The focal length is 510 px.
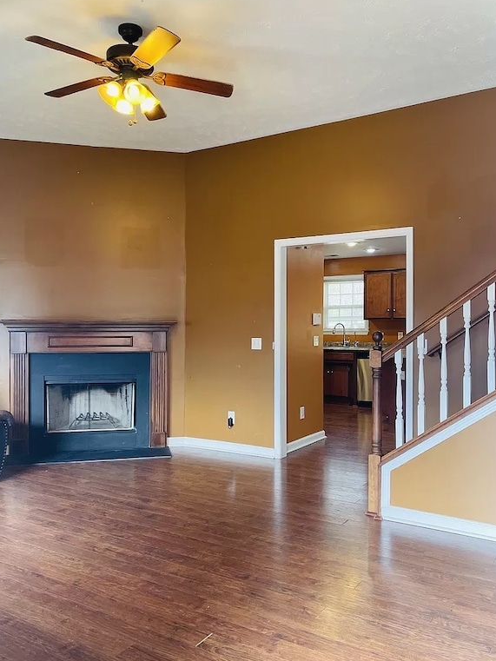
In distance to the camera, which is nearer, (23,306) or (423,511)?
(423,511)

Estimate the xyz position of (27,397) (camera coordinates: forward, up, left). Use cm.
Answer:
(504, -65, 216)

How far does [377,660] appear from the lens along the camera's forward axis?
79.5 inches

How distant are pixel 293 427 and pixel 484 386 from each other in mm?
2054

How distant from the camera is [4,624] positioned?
2.27m

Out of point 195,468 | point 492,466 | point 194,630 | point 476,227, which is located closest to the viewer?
point 194,630

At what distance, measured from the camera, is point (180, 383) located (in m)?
5.52

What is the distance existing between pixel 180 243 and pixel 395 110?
2.49 meters

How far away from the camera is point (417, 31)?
312 cm

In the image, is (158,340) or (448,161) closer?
(448,161)

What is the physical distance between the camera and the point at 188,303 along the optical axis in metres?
5.53

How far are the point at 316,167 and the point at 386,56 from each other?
1392mm

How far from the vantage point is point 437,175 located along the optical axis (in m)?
4.12

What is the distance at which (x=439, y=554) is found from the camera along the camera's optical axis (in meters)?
2.95

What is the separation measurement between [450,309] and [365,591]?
67.9 inches

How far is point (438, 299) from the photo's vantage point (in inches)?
161

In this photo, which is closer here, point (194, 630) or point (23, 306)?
point (194, 630)

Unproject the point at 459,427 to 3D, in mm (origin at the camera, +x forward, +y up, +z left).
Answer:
(3201, -606, -1315)

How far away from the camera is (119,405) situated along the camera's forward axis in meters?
5.46

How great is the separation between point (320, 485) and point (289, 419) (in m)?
1.12

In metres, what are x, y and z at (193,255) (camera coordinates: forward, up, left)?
(5.49, 0.80, 0.59)

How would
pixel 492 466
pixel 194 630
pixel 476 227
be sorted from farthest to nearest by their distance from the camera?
pixel 476 227
pixel 492 466
pixel 194 630

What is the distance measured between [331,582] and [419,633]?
20.6 inches
